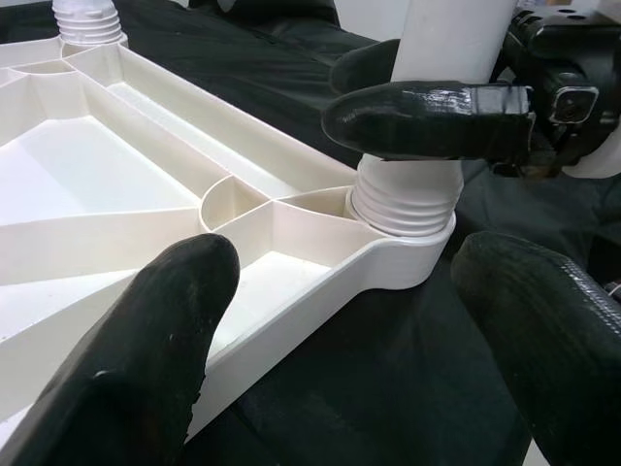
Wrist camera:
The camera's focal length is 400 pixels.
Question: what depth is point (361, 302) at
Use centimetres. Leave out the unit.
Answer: 17.3

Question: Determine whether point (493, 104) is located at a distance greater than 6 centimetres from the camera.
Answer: Yes.

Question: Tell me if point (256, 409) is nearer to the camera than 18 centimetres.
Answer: Yes.

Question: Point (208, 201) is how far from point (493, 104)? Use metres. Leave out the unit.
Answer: 0.107

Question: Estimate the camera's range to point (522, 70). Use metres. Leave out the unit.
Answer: 0.128

